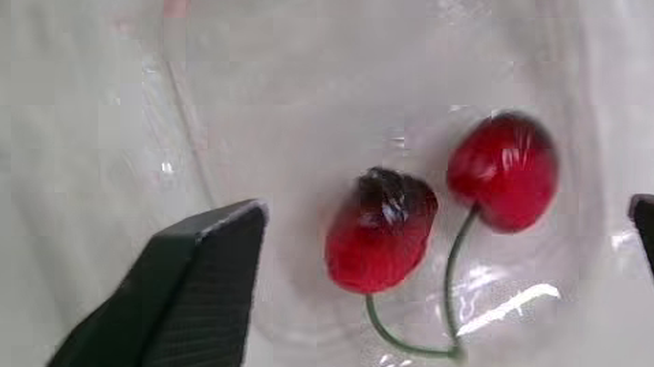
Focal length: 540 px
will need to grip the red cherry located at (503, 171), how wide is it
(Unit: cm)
3.0 cm

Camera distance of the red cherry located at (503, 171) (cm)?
13.7 cm

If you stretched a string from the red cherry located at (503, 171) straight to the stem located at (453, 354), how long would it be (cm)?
5.8 cm

